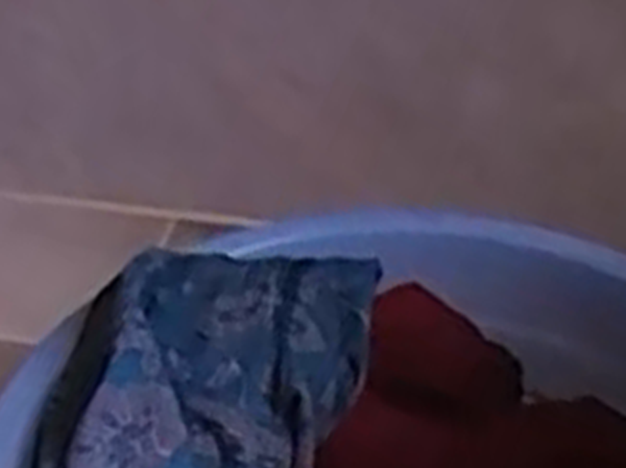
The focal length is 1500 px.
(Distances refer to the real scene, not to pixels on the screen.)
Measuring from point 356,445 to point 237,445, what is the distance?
0.222 ft

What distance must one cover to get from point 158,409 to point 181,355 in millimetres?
47

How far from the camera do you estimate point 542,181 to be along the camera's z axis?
1.010 metres

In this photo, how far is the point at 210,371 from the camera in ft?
2.080

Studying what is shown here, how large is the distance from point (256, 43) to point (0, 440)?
402mm

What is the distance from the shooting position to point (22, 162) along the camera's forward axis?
1061 mm

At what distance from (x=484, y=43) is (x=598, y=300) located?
27.4 cm

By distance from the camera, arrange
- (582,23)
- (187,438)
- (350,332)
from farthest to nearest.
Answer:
(582,23) > (350,332) > (187,438)

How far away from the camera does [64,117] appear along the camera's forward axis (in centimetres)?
104.2

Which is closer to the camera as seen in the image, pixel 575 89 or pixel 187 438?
pixel 187 438

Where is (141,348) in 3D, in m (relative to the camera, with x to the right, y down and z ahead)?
(-0.070, 0.047, 0.618)

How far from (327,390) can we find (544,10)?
0.387m

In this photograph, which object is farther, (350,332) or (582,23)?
(582,23)

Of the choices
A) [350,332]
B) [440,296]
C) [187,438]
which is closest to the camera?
[187,438]

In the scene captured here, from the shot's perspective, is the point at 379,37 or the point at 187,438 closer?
the point at 187,438

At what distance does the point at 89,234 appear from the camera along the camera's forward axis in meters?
1.059

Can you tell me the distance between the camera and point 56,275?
40.35 inches

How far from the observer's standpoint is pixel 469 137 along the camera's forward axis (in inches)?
39.33

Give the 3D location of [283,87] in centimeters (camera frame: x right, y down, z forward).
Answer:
(-1.9, -9.5, 98.7)

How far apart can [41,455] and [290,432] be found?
102mm

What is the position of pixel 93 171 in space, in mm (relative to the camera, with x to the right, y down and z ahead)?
(-150, -42, 1055)

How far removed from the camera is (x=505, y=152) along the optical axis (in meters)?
1.008

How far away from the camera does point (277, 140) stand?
40.24 inches
